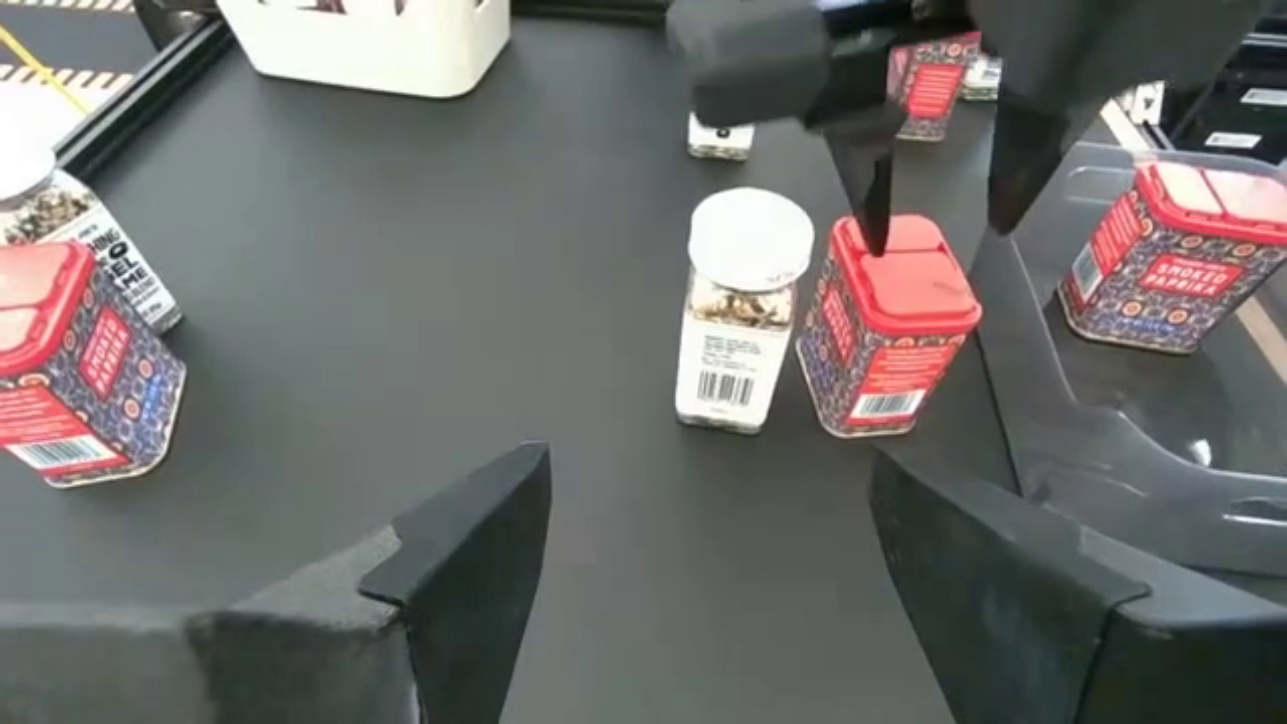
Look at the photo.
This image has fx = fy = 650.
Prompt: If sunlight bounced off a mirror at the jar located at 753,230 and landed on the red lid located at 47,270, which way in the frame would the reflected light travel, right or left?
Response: left

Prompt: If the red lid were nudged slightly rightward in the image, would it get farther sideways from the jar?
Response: no

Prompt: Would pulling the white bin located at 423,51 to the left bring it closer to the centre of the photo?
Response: no

